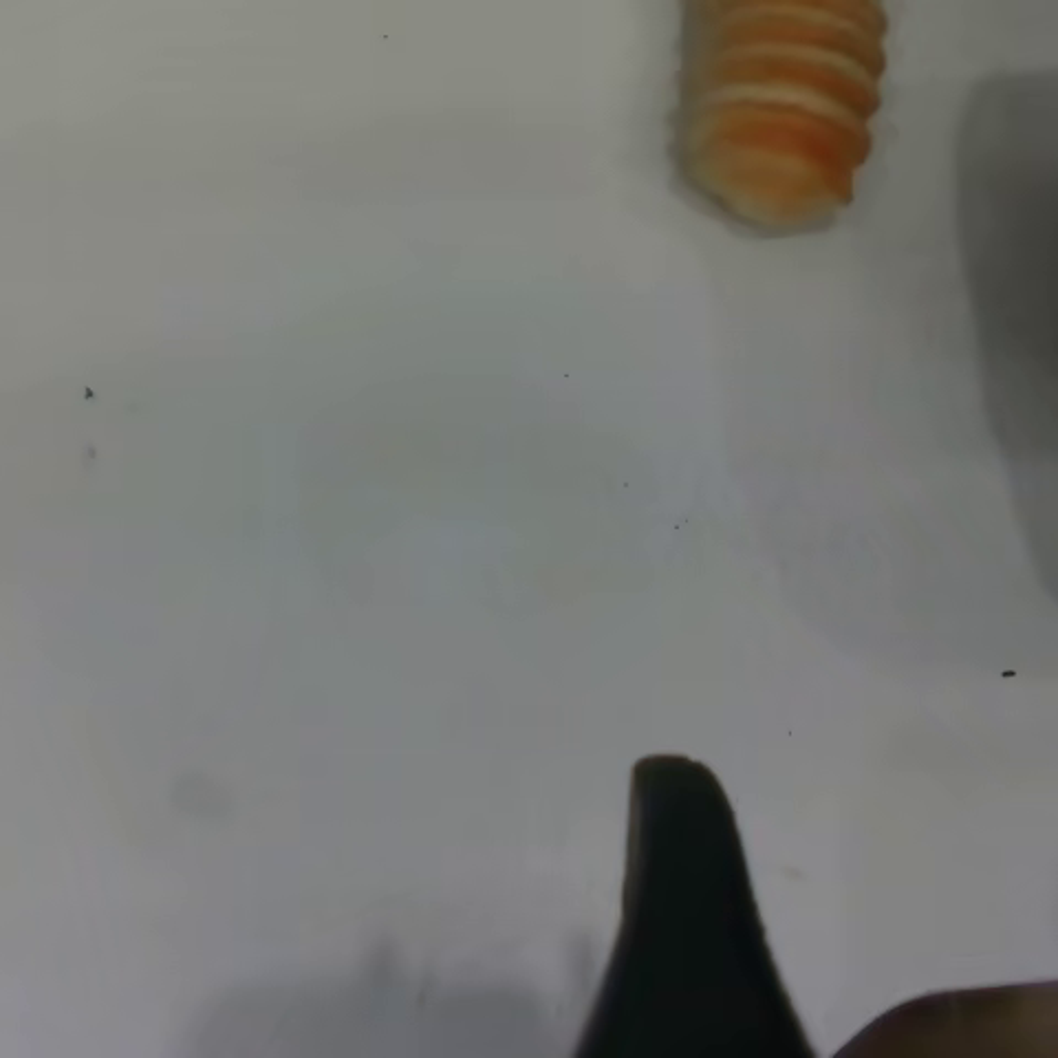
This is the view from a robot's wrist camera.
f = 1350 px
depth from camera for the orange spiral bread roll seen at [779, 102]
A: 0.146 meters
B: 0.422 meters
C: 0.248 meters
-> B
